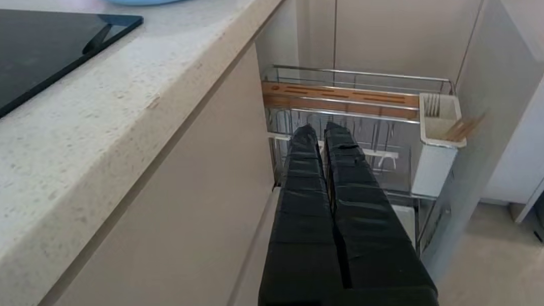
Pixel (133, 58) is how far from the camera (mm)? 306 millimeters
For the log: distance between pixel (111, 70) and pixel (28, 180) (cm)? 12.6 centimeters
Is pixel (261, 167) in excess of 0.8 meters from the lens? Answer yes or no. No
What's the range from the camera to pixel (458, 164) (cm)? 61.5 centimeters
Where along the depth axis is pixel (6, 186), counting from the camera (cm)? 20.1 centimeters
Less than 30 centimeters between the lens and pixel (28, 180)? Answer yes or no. Yes
